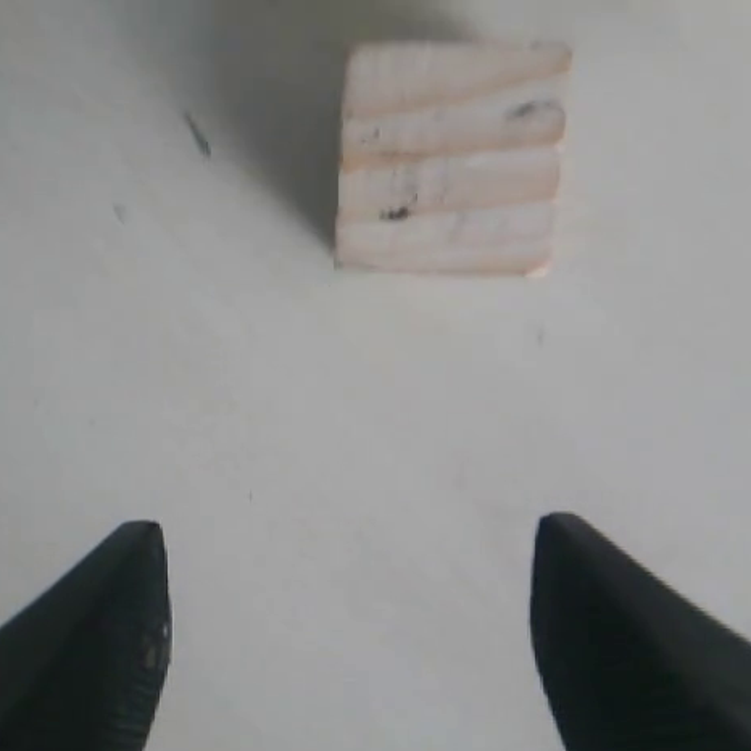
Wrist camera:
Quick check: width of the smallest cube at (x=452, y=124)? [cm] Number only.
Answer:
4.9
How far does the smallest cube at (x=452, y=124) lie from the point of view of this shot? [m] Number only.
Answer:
0.179
